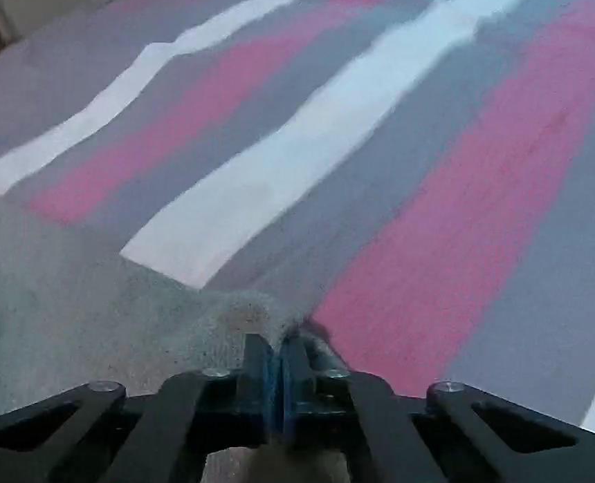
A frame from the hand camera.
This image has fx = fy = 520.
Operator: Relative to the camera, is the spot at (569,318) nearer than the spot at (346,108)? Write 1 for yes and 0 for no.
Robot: 1
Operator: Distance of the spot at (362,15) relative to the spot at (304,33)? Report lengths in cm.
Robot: 4.7cm
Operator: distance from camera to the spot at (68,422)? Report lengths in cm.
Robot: 7.3cm
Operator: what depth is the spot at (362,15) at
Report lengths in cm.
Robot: 35.0cm
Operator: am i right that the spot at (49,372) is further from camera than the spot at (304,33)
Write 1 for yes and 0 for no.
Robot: 0
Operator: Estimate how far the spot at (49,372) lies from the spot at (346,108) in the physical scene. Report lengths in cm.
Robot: 18.2cm
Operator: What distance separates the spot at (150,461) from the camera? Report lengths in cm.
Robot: 6.5cm
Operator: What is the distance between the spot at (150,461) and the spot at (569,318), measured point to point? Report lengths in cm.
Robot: 12.1cm
